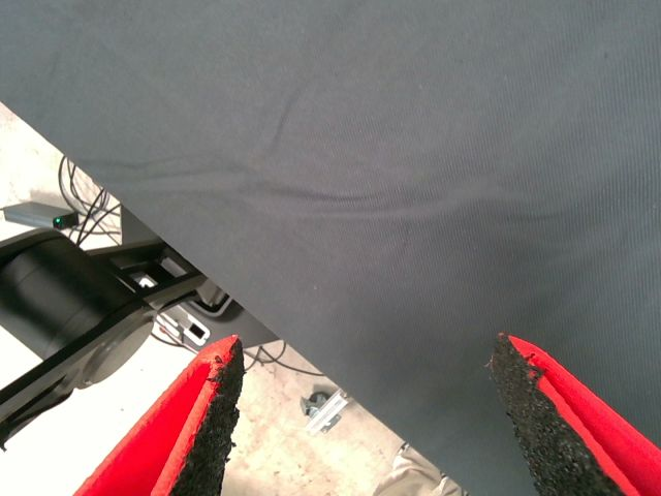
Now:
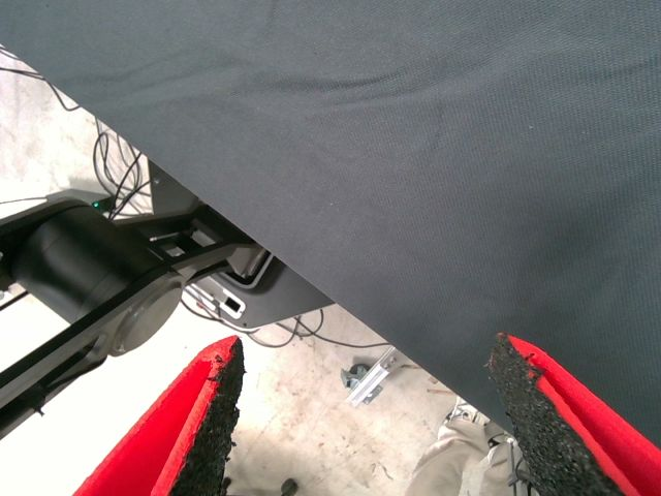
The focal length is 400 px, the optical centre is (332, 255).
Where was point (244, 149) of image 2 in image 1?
[243, 236]
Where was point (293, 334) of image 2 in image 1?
[255, 360]
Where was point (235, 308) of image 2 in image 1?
[200, 335]
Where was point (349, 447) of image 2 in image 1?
[305, 476]
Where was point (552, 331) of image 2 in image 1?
[488, 400]
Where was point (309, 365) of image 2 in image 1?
[269, 391]
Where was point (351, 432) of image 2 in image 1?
[307, 460]
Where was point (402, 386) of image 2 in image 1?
[360, 416]
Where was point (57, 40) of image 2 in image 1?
[83, 129]
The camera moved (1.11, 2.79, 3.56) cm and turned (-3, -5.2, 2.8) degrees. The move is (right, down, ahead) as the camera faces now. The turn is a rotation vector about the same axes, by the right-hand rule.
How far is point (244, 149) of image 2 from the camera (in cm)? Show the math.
Match in image 1: (243, 236)
Lens distortion: small
Corrected for the turn = (243, 236) rotated by (3, 5.2, -2.8) degrees = (279, 219)
Parallax in y = 219 − 149 = 70 px
Pixels from centre = 219 − 255 = -36 px
Depth = (focal length × move down − pixels from centre × move ahead) / parallax = (400 × 2.79 − (-36) × 3.56) / 70 = (1116 − (-128.16)) / 70 = 1244.16 / 70 = 17.8 cm
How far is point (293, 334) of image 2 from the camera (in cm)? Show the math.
Match in image 1: (255, 360)
Lens distortion: small
Corrected for the turn = (255, 360) rotated by (3, 5.2, -2.8) degrees = (297, 339)
Parallax in y = 339 − 334 = 5 px, too small to triangulate
Estimated depth ≈ 146.6 cm
